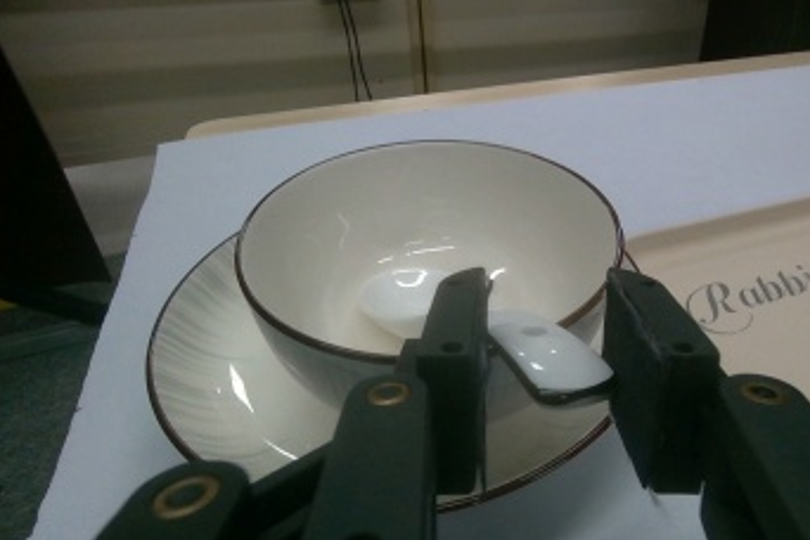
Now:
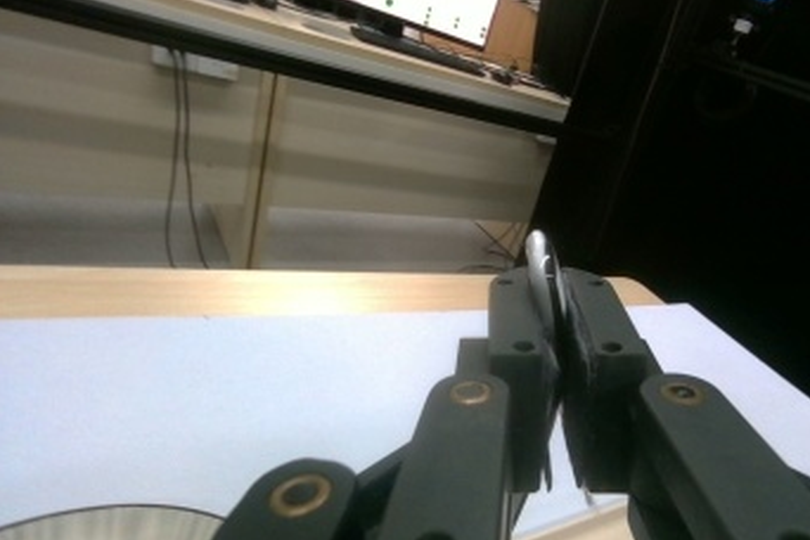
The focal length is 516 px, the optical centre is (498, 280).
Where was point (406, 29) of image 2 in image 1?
out of view
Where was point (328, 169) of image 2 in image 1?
[483, 60]
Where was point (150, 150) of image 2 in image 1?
[334, 78]
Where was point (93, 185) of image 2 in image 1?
hidden
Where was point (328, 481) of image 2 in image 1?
on the gripper
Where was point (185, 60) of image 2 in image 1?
out of view
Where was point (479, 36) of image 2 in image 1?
out of view
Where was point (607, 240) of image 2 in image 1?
hidden
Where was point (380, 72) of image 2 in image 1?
out of view
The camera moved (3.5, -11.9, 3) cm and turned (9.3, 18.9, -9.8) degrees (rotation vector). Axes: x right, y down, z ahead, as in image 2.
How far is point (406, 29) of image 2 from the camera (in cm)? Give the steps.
Same point in image 1: out of view, so can't triangulate
Depth ≈ 161.6 cm
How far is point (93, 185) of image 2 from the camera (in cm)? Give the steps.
Same point in image 1: hidden, so can't triangulate
Depth ≈ 114.4 cm
